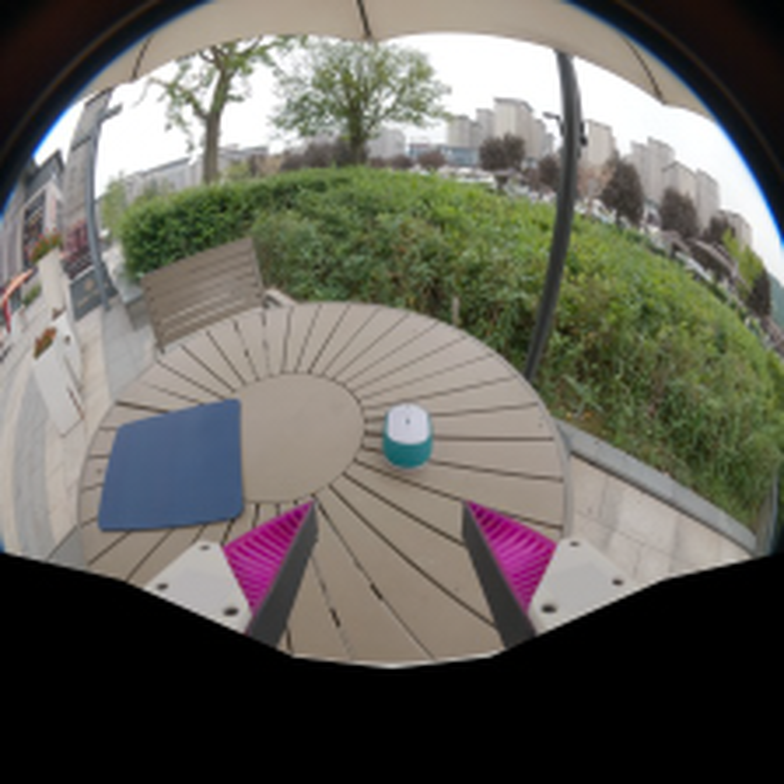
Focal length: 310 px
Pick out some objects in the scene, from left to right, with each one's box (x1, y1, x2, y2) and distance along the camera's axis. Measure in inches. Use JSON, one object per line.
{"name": "blue placemat", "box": [98, 399, 245, 532], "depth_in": 12.5}
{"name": "brown wooden chair", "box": [140, 238, 262, 350], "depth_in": 36.3}
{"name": "teal and white cup", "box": [382, 402, 434, 469], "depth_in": 13.6}

